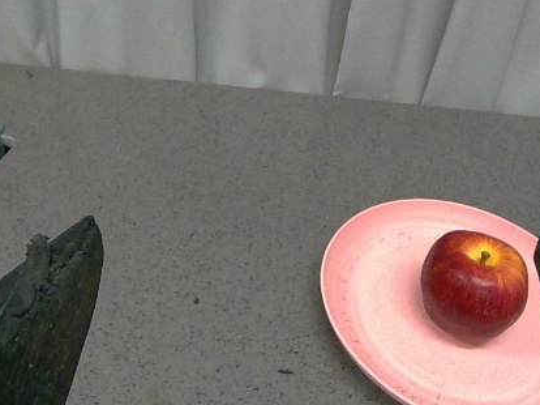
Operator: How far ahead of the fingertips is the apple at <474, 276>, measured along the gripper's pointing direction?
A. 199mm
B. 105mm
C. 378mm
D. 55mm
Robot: A
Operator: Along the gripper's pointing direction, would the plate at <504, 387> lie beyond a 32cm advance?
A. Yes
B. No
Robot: B
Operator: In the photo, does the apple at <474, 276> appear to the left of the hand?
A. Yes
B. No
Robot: B
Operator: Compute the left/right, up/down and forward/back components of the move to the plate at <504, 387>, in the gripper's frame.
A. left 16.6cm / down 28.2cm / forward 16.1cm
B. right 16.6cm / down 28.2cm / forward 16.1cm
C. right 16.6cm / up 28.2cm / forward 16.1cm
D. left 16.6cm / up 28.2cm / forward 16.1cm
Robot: B
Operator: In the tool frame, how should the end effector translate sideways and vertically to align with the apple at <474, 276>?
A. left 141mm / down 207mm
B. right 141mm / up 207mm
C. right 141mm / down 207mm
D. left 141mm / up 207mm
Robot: C
